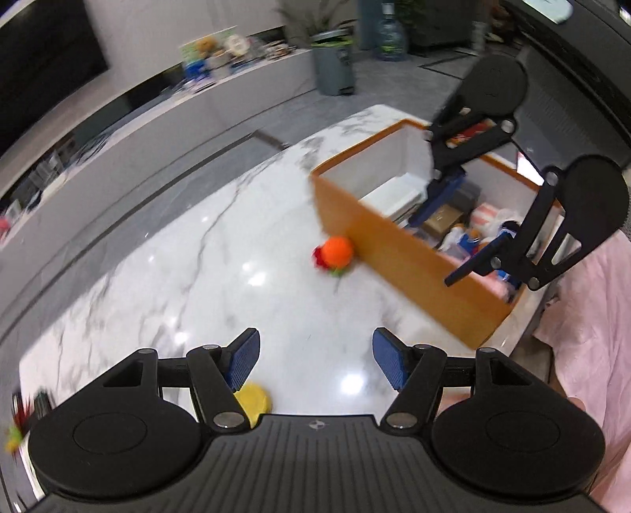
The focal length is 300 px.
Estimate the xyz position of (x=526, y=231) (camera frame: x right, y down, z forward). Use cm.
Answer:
(11.9, -1.7, 13.5)

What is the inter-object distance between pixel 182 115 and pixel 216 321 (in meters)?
1.44

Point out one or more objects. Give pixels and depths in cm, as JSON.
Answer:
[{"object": "orange-rimmed box", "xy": [398, 252], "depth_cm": 32.7}, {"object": "orange knitted ball toy", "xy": [335, 252], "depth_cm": 38.3}]

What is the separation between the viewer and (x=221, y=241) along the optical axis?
47.8 cm

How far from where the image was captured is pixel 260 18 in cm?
142.3

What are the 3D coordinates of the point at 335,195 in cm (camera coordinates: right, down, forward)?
(2.3, -8.4, 36.4)

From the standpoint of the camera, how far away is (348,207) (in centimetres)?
36.1

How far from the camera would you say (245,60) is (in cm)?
148.1

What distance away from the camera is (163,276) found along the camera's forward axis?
452 mm

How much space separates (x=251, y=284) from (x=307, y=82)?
5.903ft

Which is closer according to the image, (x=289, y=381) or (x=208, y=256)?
(x=289, y=381)

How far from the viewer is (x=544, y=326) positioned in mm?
298

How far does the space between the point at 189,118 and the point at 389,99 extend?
1.21 meters

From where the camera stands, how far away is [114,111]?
1268mm

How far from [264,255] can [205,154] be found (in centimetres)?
128.3

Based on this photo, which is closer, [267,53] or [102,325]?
[102,325]

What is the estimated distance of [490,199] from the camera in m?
0.41

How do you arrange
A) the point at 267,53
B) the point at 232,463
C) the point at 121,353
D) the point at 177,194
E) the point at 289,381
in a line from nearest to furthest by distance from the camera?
the point at 232,463 < the point at 289,381 < the point at 121,353 < the point at 177,194 < the point at 267,53
